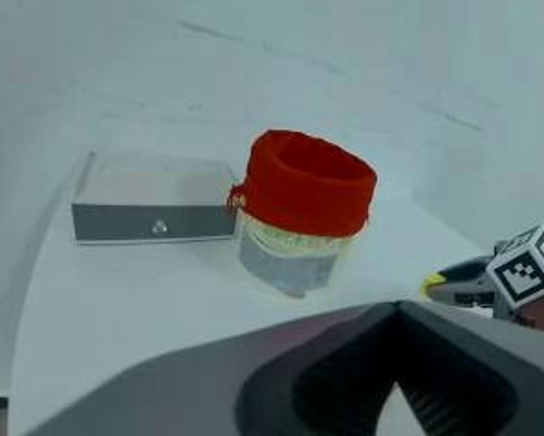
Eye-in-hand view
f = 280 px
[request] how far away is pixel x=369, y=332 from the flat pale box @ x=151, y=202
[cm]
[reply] 37.6 centimeters or so.
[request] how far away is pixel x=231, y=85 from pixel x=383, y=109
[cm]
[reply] 35.2 centimeters or so.
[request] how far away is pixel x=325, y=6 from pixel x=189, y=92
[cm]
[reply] 28.9 centimeters or so.
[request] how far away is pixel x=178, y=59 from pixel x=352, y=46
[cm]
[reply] 32.9 centimeters or so.
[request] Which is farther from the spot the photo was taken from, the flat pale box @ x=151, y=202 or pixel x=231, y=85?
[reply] Looks like pixel x=231, y=85.
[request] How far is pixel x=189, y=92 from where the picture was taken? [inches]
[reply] 18.3 inches, roughly.
